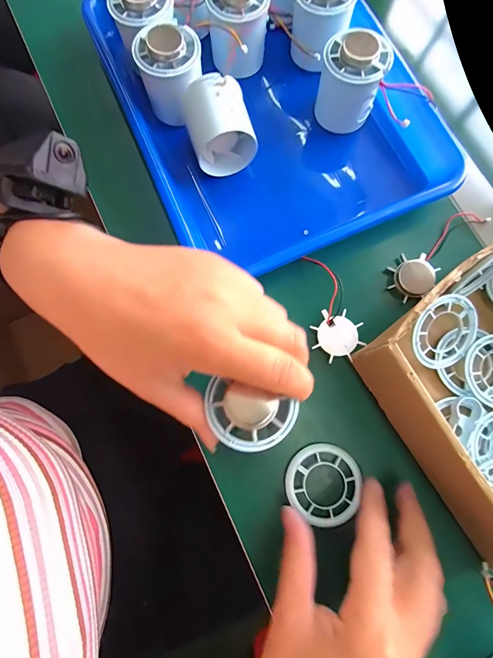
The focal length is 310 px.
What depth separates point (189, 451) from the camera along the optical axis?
0.425 m

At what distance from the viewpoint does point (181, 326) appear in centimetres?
14.1

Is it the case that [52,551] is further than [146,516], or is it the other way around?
[146,516]

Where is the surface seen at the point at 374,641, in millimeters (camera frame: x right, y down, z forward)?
(63, 154, 153)

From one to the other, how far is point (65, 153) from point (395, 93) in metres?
0.263

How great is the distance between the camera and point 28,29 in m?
0.360

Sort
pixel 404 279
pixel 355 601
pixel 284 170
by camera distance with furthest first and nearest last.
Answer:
pixel 284 170
pixel 404 279
pixel 355 601

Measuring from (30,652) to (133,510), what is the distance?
0.237m

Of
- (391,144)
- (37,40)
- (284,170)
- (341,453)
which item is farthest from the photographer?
(37,40)

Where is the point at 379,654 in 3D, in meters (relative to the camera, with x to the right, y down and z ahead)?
(0.064, 0.157, 0.149)

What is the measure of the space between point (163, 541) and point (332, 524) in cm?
24.8

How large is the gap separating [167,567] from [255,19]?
555mm

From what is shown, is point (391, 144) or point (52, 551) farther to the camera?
point (391, 144)

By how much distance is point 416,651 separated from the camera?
16.1cm

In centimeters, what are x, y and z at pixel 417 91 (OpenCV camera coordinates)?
(14.5, -20.2, 26.3)

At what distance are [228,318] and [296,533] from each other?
0.513ft

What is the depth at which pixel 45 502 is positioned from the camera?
0.642ft

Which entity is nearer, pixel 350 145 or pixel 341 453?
pixel 341 453

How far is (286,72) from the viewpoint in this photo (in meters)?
0.323

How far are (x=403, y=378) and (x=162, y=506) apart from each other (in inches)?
13.74

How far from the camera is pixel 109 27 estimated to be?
316 millimetres

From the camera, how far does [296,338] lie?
165 millimetres

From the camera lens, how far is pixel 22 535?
17.4 centimetres
